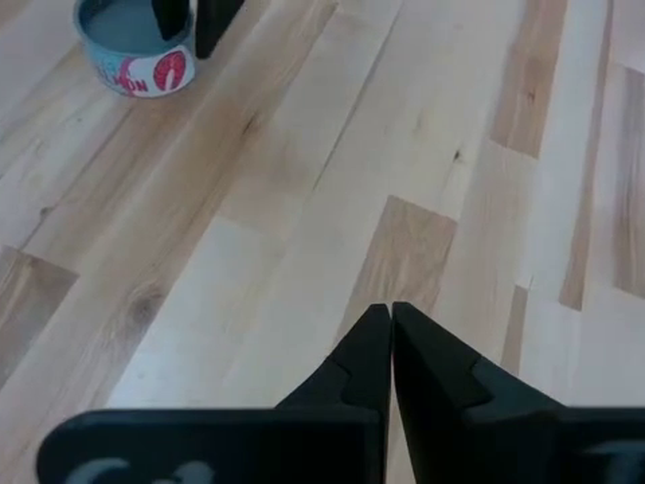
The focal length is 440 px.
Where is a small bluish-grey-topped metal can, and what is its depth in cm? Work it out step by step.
Position in the image: (144, 65)
Endpoints: (85, 49), (190, 49)
Size in the image = 190 - 85 = 105 px
True size ≈ 5.7 cm
Distance from the camera = focal length · true size / size in the image = 440 · 5.7 / 105 = 23.9 cm
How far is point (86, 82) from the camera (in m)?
0.268
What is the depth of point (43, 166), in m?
0.243
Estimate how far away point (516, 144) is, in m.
0.311
